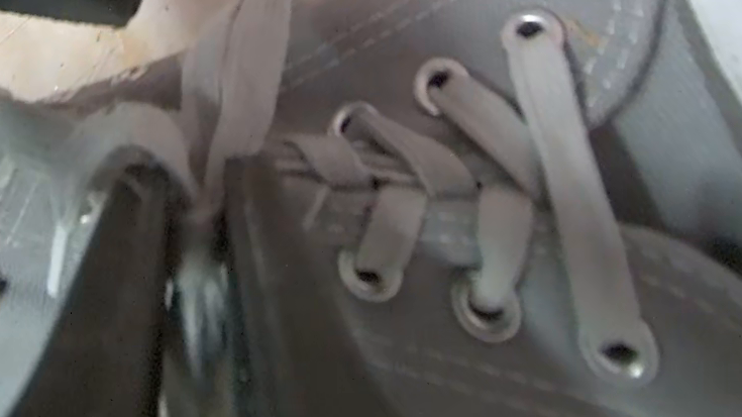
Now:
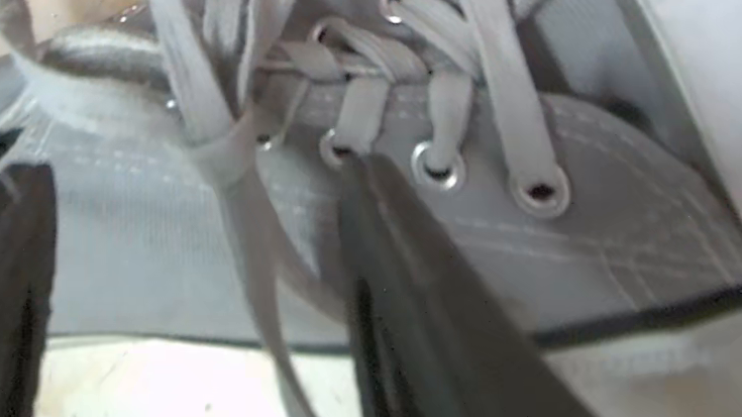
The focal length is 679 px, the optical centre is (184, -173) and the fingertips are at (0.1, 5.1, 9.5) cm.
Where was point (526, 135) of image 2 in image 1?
[602, 278]
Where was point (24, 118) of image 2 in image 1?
out of view
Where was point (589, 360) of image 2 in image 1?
out of view
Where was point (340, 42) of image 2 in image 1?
[368, 138]
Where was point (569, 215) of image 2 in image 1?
[657, 389]
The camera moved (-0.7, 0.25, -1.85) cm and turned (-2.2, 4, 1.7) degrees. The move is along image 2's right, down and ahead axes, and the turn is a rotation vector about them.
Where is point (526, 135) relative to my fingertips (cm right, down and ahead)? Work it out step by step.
In image 1: (602, 278)
Lens distortion: small
Without the rotation = (602, 278) rotated by (2.2, -4, -1.7) degrees = (542, 214)
Shift in y = 214 − 135 = 79 px
Pixels from centre = 214 − (-173) = 387 px
Depth = (focal length × move down − pixels from centre × move ahead) / shift = (679 × 0.25 − 387 × (-1.85)) / 79 = (169.75 − (-715.95)) / 79 = 885.7 / 79 = 11.2 cm
Right of the camera ≈ 5.6 cm
Down from the camera ≈ 4.8 cm
From the fingertips = (right, down, depth) − fingertips = (5.6, 4.8, 11.2) − (0.1, 5.1, 9.5) = (5.5, -0.3, 1.7) cm
If I closed now, would that point be between the fingertips? no
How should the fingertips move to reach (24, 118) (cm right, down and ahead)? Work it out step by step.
In image 1: out of view, so can't triangulate
Depth by eye ≈ 14.7 cm
Right of the camera ≈ -3.5 cm
Down from the camera ≈ 5.9 cm
From the fingertips = (right, down, depth) − fingertips = (-3.5, 5.9, 14.7) − (0.1, 5.1, 9.5) = (-3.6, 0.8, 5.2) cm
If I closed now, would that point be between the fingertips? no
